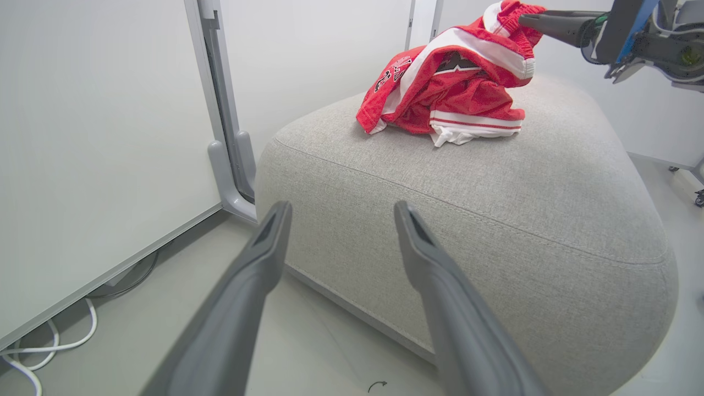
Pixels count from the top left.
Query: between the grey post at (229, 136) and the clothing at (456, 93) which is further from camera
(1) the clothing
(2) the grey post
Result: (2)
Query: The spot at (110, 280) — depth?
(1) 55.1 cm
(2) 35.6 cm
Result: (1)
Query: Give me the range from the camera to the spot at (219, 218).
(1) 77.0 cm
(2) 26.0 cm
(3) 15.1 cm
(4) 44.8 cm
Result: (1)
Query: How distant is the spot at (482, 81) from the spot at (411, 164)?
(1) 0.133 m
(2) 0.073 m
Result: (1)
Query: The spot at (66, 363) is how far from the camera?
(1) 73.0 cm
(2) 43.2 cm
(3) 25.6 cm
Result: (2)
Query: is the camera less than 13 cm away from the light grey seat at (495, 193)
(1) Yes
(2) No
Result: (2)
